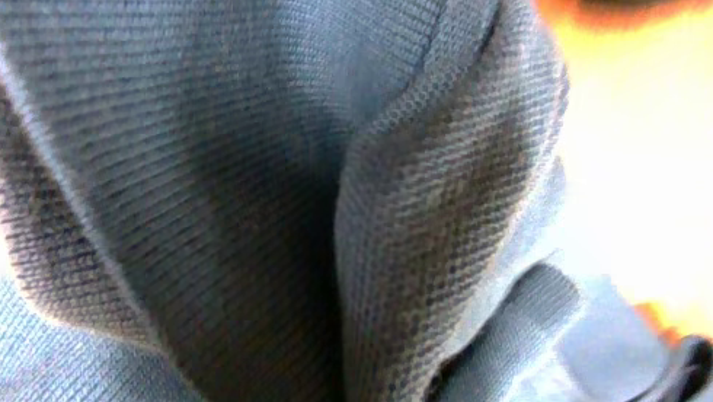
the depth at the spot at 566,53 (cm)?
17.7 cm

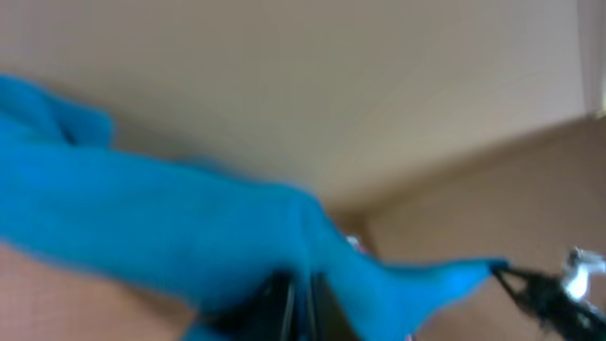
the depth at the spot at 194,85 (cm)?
39.7 cm

